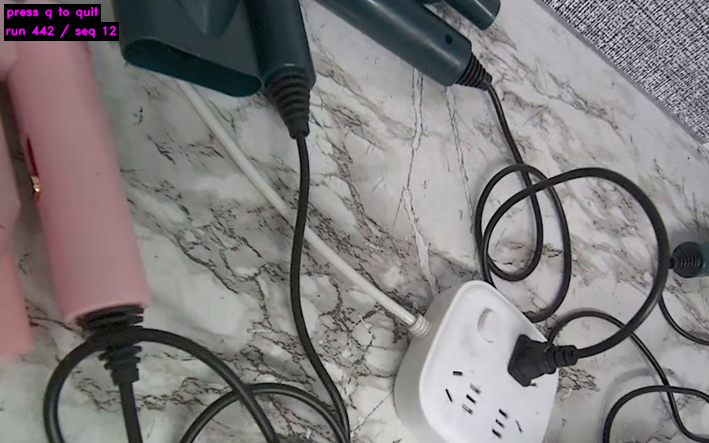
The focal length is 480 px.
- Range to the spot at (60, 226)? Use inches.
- 7.6 inches
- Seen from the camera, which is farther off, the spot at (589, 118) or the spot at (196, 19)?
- The spot at (589, 118)
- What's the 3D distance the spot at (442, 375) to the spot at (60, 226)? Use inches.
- 7.4 inches
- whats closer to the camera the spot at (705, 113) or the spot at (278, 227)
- The spot at (278, 227)
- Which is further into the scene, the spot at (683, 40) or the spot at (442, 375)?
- The spot at (683, 40)
